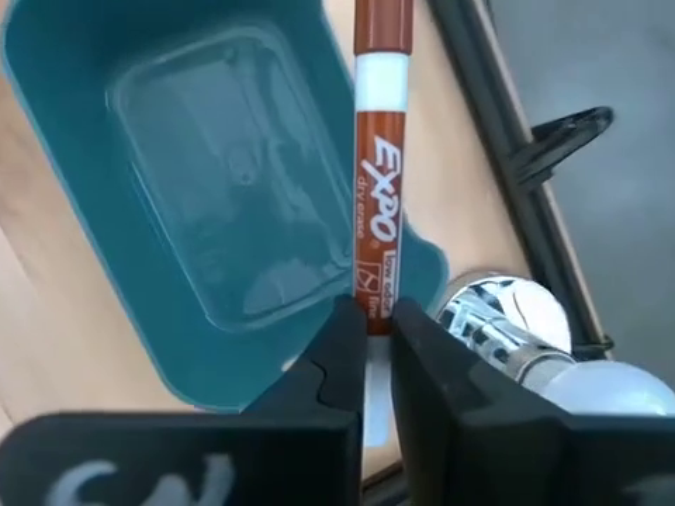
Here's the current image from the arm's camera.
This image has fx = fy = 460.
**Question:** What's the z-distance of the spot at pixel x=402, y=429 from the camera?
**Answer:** 83 millimeters

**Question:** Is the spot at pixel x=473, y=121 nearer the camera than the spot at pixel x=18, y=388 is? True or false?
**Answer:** false

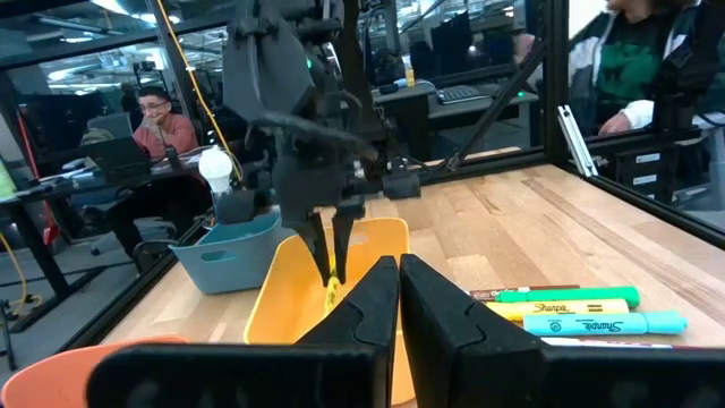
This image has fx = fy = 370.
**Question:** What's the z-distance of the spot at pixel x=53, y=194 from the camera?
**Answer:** 1947 millimeters

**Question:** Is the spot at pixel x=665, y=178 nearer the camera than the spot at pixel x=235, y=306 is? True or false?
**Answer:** false

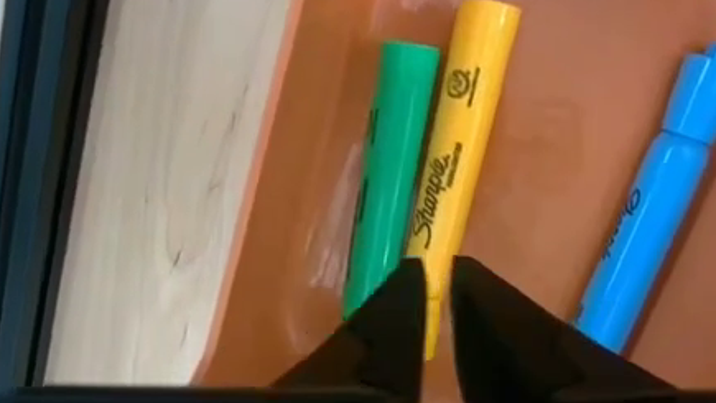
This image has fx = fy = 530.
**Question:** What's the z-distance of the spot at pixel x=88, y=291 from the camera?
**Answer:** 211 millimeters

